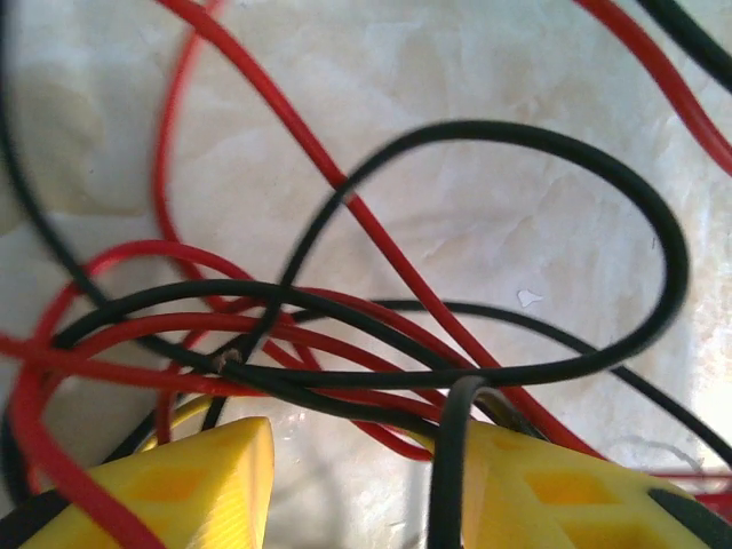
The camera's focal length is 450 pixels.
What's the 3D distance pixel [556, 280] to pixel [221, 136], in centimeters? About 14.2 cm
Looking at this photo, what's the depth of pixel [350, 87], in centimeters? About 11.8 cm
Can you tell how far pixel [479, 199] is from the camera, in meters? About 0.151 m
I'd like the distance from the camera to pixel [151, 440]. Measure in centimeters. About 9.4 cm
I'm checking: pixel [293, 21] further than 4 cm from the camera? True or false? True
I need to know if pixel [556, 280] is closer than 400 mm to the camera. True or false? True
